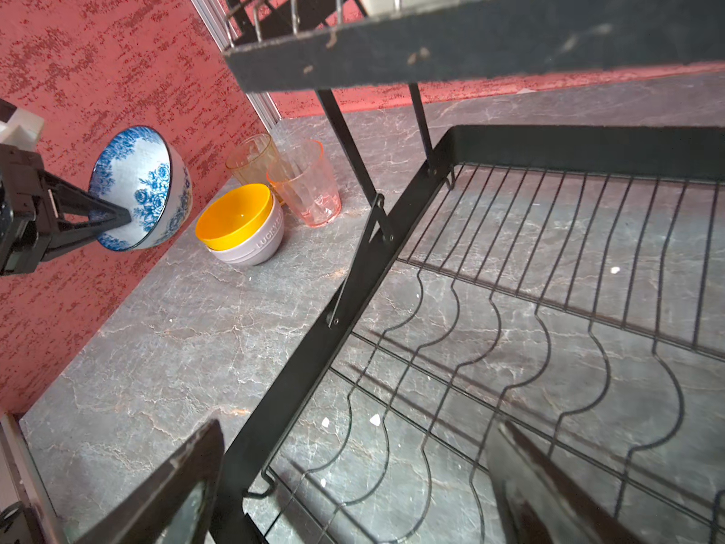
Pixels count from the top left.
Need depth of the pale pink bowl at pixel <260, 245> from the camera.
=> Somewhere near 39 cm.
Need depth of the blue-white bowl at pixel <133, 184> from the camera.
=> Somewhere near 32 cm.
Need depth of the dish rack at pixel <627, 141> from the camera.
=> Somewhere near 27 cm.
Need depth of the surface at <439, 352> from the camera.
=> Somewhere near 28 cm.
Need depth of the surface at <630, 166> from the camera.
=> Somewhere near 28 cm.
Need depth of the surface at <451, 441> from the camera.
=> Somewhere near 24 cm.
